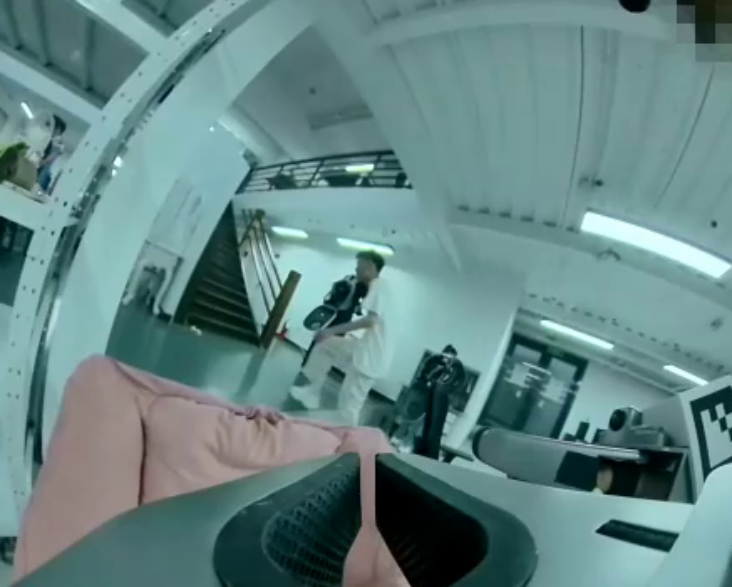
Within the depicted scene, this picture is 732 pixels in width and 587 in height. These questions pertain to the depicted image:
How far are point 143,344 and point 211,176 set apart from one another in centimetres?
232.9

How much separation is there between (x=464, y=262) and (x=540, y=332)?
1.884 metres

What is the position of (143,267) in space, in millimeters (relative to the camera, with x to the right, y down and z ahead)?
(-2568, -389, 2416)

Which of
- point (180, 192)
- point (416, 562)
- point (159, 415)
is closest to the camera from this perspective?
point (416, 562)

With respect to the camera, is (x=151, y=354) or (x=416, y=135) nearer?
(x=151, y=354)

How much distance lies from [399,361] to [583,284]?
9.593ft

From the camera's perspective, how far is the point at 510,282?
369.6 cm

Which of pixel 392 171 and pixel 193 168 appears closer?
pixel 193 168

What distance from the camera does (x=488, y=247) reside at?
334.1 cm

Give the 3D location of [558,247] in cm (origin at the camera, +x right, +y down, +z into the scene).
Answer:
(202.7, -54.7, 235.0)

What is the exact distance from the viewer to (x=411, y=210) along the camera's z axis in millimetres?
3617

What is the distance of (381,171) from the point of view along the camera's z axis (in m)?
3.823

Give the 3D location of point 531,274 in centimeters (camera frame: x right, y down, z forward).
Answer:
(239.5, -33.9, 335.2)

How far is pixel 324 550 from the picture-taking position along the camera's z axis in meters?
0.061

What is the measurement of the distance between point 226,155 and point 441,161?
2767mm

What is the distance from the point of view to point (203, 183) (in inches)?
114.97

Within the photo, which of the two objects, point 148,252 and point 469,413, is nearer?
point 148,252

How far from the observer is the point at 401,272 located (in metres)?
4.544

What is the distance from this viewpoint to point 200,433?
0.328 meters

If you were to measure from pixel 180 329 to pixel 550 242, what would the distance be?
415.2 cm

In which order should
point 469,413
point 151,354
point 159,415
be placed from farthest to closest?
point 469,413 → point 151,354 → point 159,415

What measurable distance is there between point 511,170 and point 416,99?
991 mm

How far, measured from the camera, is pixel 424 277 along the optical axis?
4336mm
